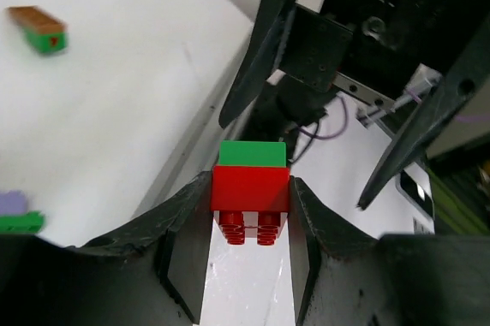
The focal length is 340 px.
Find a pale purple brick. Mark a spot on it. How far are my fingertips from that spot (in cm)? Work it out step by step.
Where the fingertips would meet: pixel (250, 182), depth: about 14.9 cm
Pale purple brick: pixel (11, 202), depth: about 28.8 cm
Ahead = object depth - fingertip depth = 28.8 - 14.9 = 13.9 cm
Right of the fingertips: about -21.3 cm
Down from the fingertips: about 3.3 cm
Total distance = sqrt(ahead^2 + right^2 + down^2) = sqrt(13.9^2 + (-21.3)^2 + 3.3^2) = 25.6 cm
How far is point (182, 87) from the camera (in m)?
0.523
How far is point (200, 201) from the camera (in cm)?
11.2
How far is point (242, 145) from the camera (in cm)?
15.8
